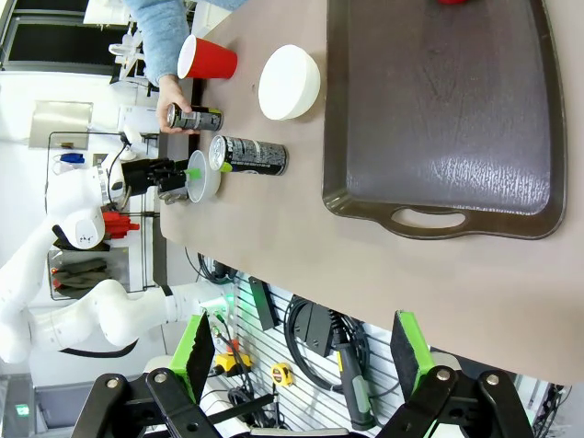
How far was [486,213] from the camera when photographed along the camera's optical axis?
276 mm

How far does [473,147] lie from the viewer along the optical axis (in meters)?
0.286

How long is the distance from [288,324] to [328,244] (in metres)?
0.352

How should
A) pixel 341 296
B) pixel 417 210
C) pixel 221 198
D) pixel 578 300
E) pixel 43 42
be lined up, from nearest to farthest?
pixel 578 300 → pixel 417 210 → pixel 341 296 → pixel 221 198 → pixel 43 42

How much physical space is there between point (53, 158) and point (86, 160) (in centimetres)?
39.5

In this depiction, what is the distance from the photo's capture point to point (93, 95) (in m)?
3.053

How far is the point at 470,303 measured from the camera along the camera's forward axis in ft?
0.960

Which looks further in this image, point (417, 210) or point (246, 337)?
point (246, 337)

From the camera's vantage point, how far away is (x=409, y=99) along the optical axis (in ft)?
1.116

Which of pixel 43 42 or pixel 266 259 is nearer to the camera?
pixel 266 259

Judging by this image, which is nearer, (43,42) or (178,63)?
(178,63)

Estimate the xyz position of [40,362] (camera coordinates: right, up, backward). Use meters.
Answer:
(-3.088, -1.716, -2.970)

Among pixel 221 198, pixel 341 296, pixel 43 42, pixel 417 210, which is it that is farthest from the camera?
pixel 43 42

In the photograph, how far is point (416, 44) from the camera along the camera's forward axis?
32.4 cm

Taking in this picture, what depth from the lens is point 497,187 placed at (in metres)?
0.268

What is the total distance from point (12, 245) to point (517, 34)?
13.729ft

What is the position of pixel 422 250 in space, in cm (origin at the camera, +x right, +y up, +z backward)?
(14.0, -3.4, -33.9)

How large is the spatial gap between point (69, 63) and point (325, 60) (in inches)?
144.58

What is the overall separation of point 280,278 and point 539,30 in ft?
1.637

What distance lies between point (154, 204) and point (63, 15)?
2.490 m

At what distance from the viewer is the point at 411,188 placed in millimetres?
346

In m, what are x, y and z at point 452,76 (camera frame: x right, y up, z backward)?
(0.164, 0.147, -0.295)

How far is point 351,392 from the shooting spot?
1.791 feet
